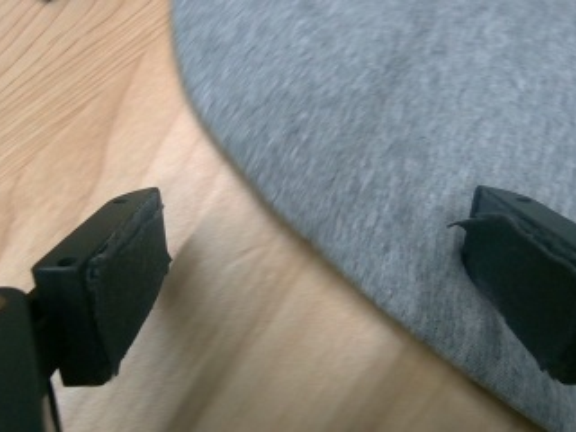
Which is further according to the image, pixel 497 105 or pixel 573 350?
pixel 497 105

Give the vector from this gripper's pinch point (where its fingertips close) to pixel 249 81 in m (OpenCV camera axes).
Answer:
(-0.021, -0.044, 0.010)

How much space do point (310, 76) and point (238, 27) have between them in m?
0.03

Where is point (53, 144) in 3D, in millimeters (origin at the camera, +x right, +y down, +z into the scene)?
(-70, -21, 115)

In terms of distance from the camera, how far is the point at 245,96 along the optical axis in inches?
4.72

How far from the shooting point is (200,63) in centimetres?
12.5

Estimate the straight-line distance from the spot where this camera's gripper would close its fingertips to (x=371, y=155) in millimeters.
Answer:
24

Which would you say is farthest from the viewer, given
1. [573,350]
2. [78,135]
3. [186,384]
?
[78,135]

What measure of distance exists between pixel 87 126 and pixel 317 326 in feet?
0.29

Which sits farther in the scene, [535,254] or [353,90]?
[353,90]

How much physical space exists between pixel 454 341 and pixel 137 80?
11.8 centimetres

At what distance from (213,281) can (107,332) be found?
1.46 inches

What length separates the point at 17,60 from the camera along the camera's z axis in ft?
0.42

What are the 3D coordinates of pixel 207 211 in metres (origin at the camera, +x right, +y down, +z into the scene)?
(-0.022, -0.001, 0.107)

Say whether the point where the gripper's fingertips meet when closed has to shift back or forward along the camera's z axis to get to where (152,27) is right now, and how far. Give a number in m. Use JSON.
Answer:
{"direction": "forward", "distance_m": 0.020}

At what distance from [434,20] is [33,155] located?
0.438 feet

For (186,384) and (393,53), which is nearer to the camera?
(186,384)

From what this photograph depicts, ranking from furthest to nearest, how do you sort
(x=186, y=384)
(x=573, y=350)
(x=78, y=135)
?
(x=78, y=135) → (x=186, y=384) → (x=573, y=350)

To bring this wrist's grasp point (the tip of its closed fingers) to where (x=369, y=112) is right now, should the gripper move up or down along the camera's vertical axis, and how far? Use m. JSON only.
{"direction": "up", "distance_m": 0.033}

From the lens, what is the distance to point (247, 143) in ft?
0.37

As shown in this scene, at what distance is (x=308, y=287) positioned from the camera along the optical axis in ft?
0.32

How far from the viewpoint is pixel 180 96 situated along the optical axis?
0.12 m

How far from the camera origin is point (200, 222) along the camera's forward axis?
10.5cm

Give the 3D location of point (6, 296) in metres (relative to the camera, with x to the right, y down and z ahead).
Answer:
(-0.044, 0.012, 0.060)

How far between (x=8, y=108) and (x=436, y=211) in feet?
0.43

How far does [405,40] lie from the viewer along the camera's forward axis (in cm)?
12.7

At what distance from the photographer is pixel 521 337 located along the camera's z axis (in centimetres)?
7.3
